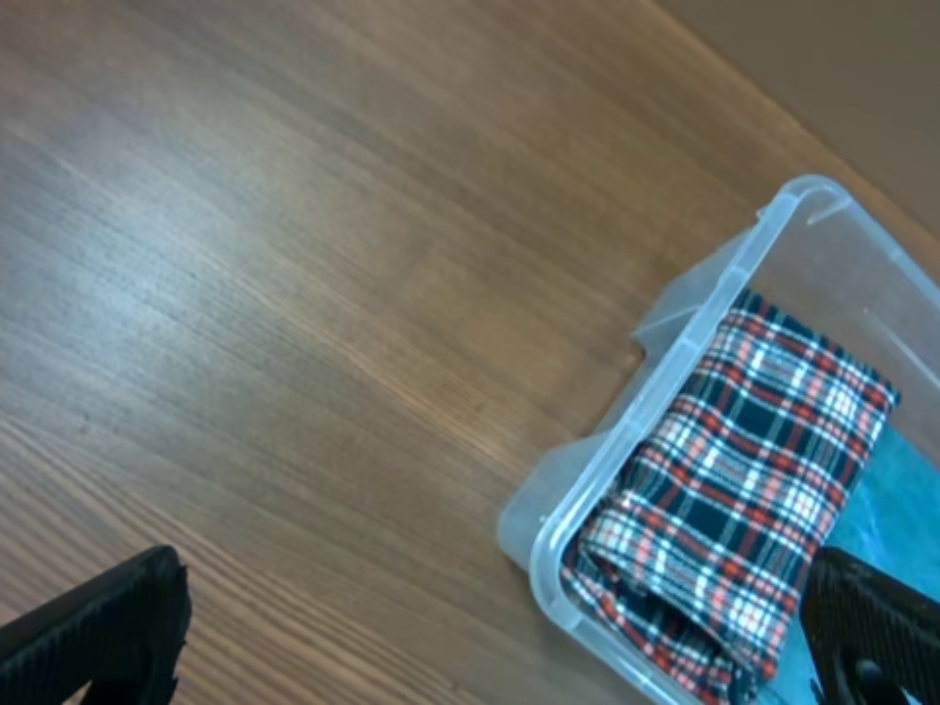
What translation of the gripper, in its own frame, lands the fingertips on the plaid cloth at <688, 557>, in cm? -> right: 10.6 cm, then down: 18.9 cm, then forward: 20.2 cm
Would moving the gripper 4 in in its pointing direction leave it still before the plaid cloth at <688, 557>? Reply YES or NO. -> YES
